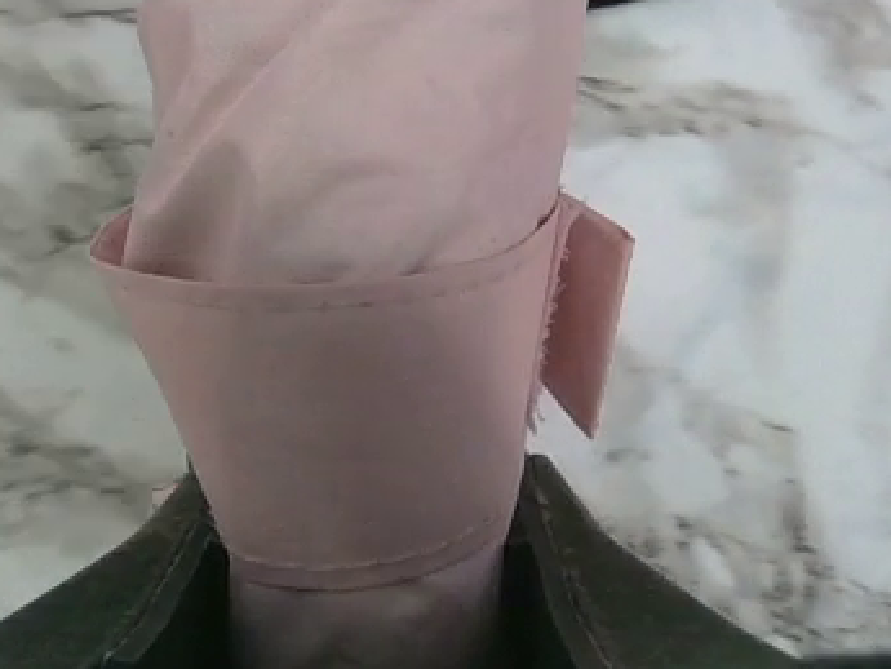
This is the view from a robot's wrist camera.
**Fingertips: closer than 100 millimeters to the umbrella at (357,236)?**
Yes

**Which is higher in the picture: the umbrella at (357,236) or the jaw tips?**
The umbrella at (357,236)

